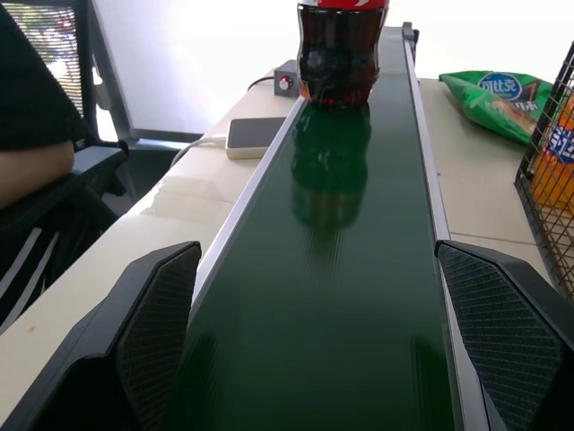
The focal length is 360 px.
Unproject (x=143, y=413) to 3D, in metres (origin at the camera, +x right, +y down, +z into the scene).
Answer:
(-0.026, 0.036, 0.065)

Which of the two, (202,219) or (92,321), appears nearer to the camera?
(92,321)

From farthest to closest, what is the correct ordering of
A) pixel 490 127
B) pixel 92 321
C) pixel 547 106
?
pixel 490 127 → pixel 547 106 → pixel 92 321

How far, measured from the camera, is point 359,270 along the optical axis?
12.4 cm

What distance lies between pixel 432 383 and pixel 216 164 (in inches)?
12.54

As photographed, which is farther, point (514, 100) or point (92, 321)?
point (514, 100)

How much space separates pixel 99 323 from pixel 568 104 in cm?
32.6

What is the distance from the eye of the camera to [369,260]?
12.8 centimetres

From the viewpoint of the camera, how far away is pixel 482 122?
0.396 m

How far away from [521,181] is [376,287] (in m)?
0.277

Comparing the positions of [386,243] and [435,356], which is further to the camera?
[386,243]

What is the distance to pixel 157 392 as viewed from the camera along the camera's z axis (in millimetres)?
70

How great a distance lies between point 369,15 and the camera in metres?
0.223

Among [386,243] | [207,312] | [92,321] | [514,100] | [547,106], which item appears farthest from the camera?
[514,100]

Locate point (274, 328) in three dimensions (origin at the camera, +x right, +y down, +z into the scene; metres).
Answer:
(-0.004, 0.034, 0.108)

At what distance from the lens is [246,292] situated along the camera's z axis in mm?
117

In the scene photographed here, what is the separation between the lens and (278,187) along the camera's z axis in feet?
0.562

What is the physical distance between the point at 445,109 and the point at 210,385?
0.481 metres

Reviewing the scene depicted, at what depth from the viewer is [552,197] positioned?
0.283m

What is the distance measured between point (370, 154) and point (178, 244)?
0.432 ft

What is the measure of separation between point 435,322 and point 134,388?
0.275 ft

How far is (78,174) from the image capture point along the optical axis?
57.0 cm

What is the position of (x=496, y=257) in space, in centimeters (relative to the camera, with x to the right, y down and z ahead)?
(4.8, 0.9, 8.0)
